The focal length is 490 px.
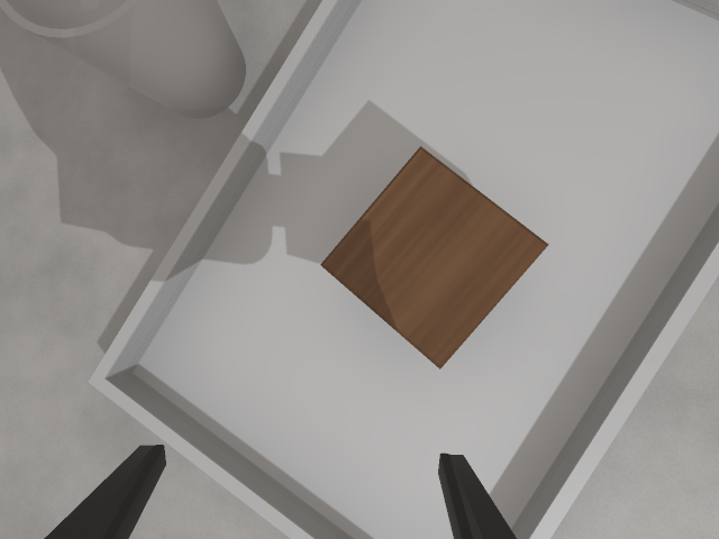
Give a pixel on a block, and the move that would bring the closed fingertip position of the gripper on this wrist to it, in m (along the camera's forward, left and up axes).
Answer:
(433, 256), offset (0.043, -0.041, 0.055)

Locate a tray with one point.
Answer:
[549,139]

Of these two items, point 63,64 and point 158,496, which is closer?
point 158,496

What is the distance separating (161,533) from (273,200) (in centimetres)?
17.6

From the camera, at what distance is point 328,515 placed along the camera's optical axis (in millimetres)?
227

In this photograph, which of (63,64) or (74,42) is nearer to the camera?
(74,42)

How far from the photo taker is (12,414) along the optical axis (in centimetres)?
25.7

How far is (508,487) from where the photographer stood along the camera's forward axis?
0.217 meters

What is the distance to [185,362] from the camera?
0.798 feet

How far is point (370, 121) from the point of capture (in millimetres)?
241

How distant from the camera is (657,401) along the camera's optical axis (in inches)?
8.47

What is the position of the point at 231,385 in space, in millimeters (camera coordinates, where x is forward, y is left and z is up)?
(239, 63, -57)

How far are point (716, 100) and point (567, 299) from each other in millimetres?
108

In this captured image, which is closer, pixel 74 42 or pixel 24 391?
pixel 74 42

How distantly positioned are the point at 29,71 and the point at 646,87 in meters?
0.324

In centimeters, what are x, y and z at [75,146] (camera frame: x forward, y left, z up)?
(26.6, 15.8, 6.8)

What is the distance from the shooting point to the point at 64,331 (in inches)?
10.13

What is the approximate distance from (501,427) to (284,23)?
0.227 m

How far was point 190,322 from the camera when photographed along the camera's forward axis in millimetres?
245
